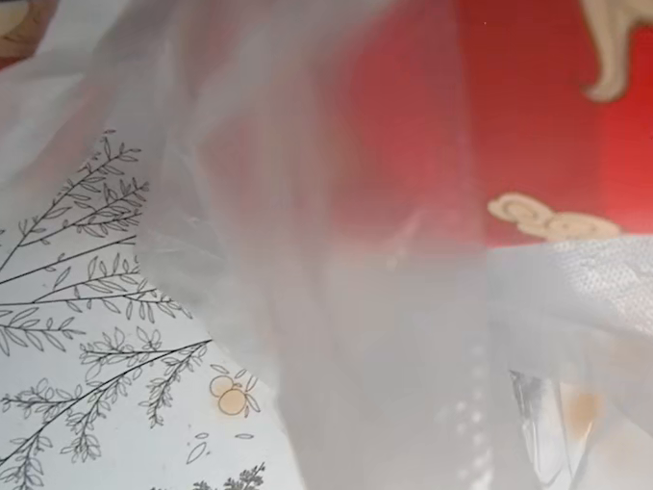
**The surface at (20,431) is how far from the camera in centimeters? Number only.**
26.8

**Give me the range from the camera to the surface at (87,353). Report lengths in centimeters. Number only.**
27.7

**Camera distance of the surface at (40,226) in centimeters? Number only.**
27.9

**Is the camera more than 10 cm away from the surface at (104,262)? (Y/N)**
Y

